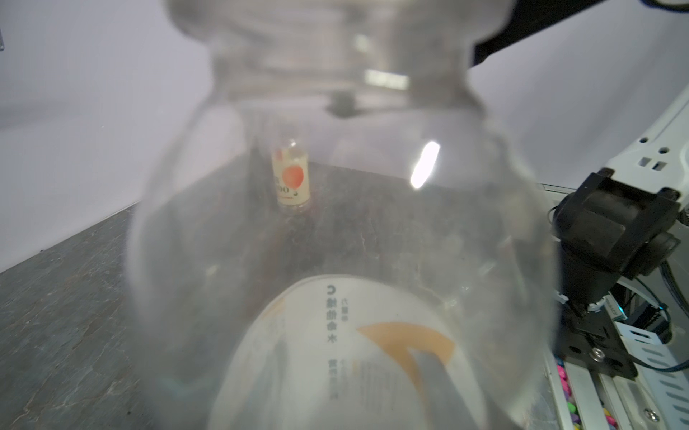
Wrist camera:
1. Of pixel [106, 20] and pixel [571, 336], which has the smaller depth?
pixel [571, 336]
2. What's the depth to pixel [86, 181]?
44.9cm
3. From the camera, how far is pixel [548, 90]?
48.1cm
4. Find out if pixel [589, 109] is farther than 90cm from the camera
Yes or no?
no
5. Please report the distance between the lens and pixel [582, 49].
44.2cm
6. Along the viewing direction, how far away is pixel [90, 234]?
41.5cm
